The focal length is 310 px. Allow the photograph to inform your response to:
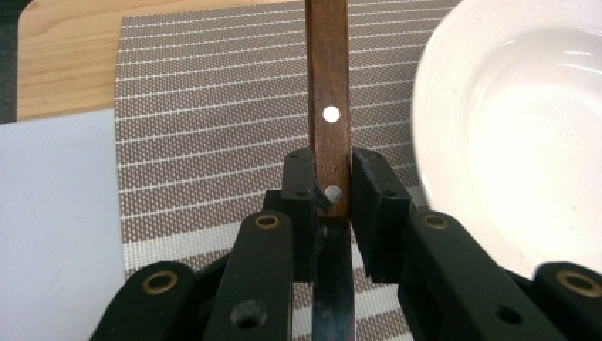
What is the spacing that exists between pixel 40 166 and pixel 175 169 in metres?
0.064

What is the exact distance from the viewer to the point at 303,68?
0.179 meters

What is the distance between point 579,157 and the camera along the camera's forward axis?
0.175m

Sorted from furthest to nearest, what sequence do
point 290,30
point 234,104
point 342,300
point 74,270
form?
1. point 290,30
2. point 234,104
3. point 74,270
4. point 342,300

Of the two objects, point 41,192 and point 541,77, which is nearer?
point 41,192

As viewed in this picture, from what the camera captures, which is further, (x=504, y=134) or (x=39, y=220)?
(x=504, y=134)

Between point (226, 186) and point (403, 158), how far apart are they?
9.6 cm

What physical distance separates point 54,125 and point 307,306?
0.153m

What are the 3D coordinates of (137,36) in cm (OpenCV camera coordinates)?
(-9.9, -8.1, 18.5)

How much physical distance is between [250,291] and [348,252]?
48 mm

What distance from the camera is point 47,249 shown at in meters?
0.137

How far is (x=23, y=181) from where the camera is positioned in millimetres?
145

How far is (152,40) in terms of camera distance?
0.183 metres

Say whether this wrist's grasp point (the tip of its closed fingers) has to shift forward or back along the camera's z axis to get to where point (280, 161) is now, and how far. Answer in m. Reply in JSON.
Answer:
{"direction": "forward", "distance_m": 0.049}

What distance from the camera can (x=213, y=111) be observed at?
0.165 m

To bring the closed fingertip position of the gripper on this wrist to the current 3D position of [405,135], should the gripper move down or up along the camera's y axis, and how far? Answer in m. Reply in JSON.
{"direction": "up", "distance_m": 0.022}

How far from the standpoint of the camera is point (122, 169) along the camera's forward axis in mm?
150

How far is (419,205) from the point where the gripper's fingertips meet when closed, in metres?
0.075

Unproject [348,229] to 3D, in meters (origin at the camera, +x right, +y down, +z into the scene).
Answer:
(0.015, 0.018, 0.096)

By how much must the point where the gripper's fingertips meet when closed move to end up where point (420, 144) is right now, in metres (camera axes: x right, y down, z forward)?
(0.042, -0.014, 0.023)

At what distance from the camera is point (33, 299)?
13.2cm

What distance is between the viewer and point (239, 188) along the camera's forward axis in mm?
154

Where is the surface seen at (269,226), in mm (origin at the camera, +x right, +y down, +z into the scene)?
(-7, 12, 69)

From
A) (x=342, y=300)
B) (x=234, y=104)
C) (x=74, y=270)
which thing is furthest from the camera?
(x=234, y=104)

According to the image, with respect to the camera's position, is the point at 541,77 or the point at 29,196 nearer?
the point at 29,196

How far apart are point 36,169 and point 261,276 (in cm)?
15.3

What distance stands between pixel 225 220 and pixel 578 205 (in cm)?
18.9
